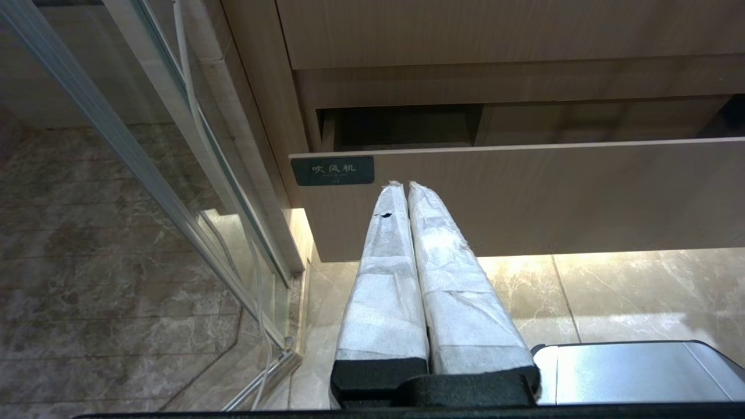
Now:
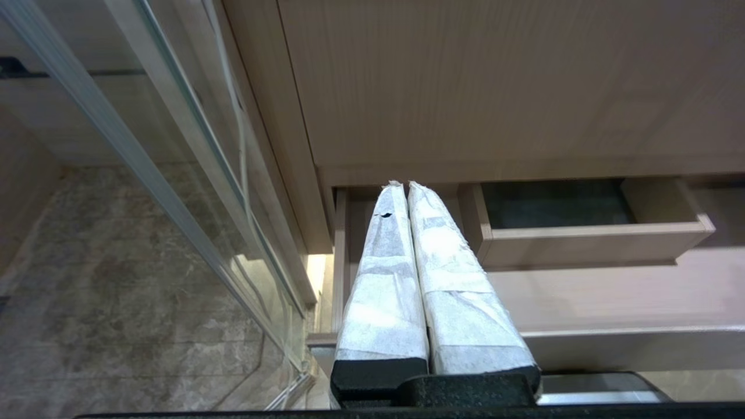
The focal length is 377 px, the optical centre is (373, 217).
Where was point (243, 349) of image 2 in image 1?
[217, 324]
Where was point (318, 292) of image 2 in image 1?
[305, 258]
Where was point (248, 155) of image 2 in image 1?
[197, 35]
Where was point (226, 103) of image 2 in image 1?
out of view
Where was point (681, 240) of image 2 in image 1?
out of view
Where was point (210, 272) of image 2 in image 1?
[182, 238]
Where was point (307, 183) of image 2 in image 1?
[284, 102]
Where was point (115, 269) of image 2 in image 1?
[74, 237]
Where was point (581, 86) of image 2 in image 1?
out of view
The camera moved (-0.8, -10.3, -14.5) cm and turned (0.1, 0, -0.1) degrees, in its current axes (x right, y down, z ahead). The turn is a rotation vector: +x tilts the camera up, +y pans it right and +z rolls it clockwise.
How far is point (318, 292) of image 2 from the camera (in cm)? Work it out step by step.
Same point in image 1: (305, 258)
Lens distortion: small
Without the rotation = (305, 258) rotated by (-0.1, 0, 0.1) degrees = (305, 259)
Disparity in y = 259 − 292 = -33 px
Pixels from centre = 259 − 217 = 42 px
Depth = (focal length × move down − pixels from centre × move ahead) ÷ disparity = (377 × (-10.3) − 42 × (-14.5)) ÷ (-33) = (-3883.1 − (-609)) ÷ (-33) = -3274.1 ÷ (-33) = 99.2 cm
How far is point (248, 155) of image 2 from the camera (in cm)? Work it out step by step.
Same point in image 1: (197, 35)
Lens distortion: small
Without the rotation = (197, 35) rotated by (-0.1, 0, 0.1) degrees = (197, 36)
Disparity in y = 36 − 155 = -119 px
Pixels from centre = 36 − 217 = -181 px
Depth = (focal length × move down − pixels from centre × move ahead) ÷ disparity = (377 × (-10.3) − (-181) × (-14.5)) ÷ (-119) = (-3883.1 − 2624.5) ÷ (-119) = -6507.6 ÷ (-119) = 54.7 cm
